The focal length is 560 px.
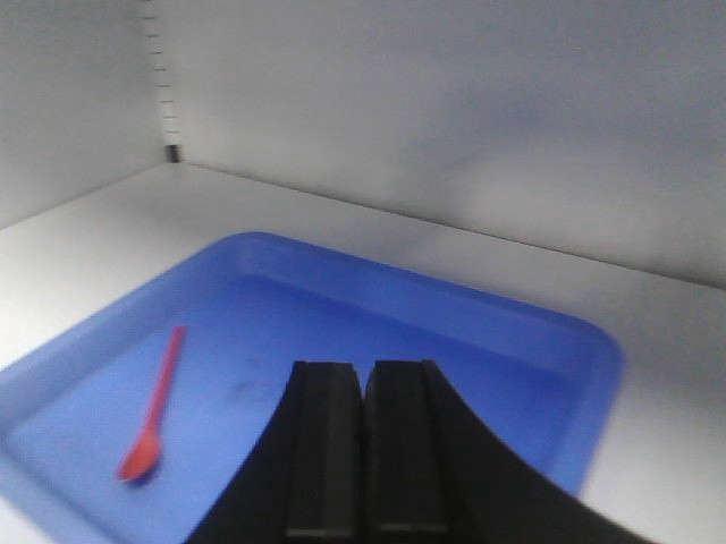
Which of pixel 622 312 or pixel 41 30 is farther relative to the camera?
pixel 41 30

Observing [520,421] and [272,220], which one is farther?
[272,220]

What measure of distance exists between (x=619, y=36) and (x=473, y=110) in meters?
0.12

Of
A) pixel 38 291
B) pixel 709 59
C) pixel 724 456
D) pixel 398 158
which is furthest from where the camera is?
pixel 398 158

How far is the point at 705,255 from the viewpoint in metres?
0.43

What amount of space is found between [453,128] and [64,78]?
1.406 feet

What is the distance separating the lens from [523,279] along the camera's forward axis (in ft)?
1.48

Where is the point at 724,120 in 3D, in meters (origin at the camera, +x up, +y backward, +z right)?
(0.090, -0.381, 0.244)

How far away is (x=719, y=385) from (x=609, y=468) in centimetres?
10.2

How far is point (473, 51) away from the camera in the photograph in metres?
0.46

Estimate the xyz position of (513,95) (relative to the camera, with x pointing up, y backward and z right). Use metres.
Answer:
(0.129, -0.456, 0.122)

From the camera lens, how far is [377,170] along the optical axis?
1.864 feet

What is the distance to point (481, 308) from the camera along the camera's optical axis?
14.58 inches

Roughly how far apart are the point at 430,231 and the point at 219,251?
7.70 inches

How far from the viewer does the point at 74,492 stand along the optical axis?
0.966ft

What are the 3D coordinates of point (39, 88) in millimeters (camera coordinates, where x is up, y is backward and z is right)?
(175, -596, -342)

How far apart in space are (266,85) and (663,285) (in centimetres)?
42.7

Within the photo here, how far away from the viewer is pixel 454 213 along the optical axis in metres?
0.54

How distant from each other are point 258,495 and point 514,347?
0.31 m

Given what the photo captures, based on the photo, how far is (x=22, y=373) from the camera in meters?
0.34

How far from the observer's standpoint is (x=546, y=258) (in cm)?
47.5

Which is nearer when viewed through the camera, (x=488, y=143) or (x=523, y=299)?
(x=523, y=299)

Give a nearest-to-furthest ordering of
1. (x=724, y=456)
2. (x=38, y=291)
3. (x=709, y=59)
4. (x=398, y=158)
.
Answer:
(x=724, y=456) → (x=709, y=59) → (x=38, y=291) → (x=398, y=158)
